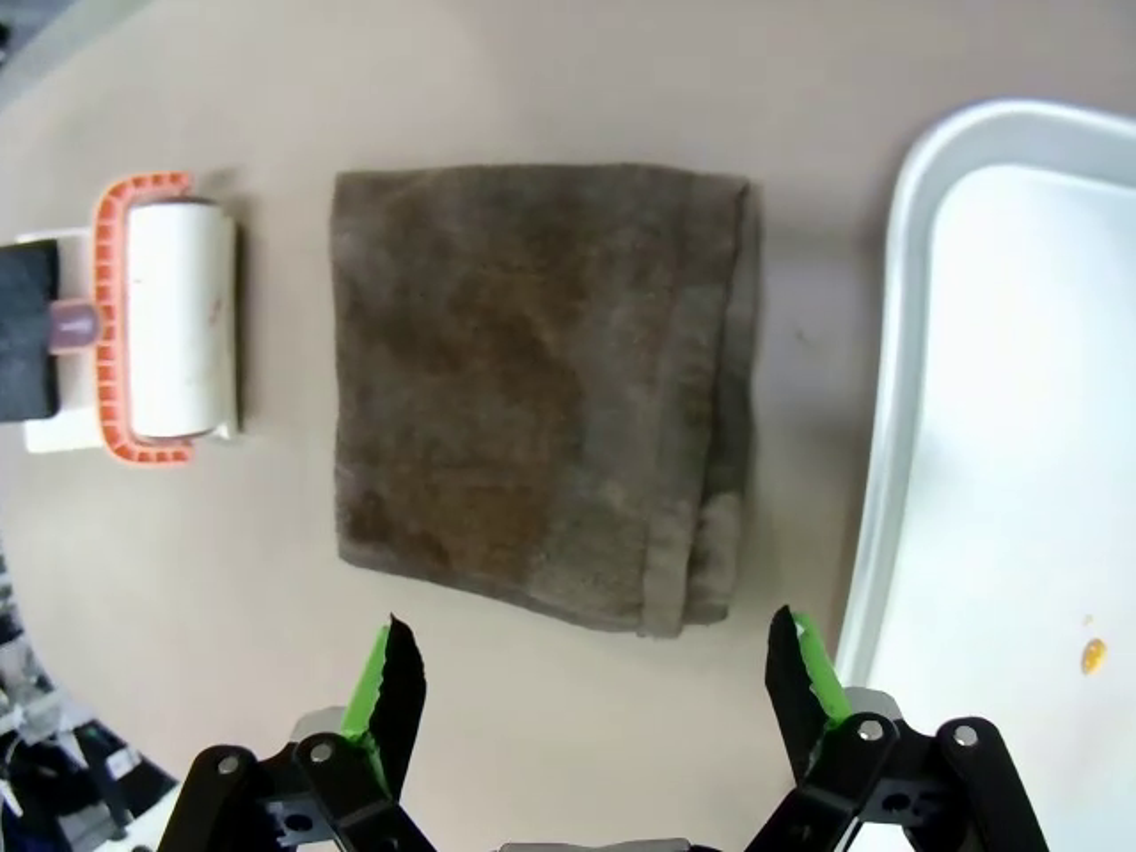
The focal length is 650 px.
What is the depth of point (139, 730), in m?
0.44
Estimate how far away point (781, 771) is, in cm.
23.1
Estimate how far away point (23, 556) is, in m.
0.47
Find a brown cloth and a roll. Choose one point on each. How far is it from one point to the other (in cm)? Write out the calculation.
Brown cloth: at (542, 442), depth ~ 22.7 cm
Roll: at (183, 238), depth ~ 23.8 cm
Difference in the image plane ~ 18.0 cm
Depth difference = 23.8 - 22.7 = 1.1 cm
Total distance = sqrt(difference in the image plane**2 + depth difference**2) = sqrt(18.0**2 + 1.1**2) = 18.0 cm
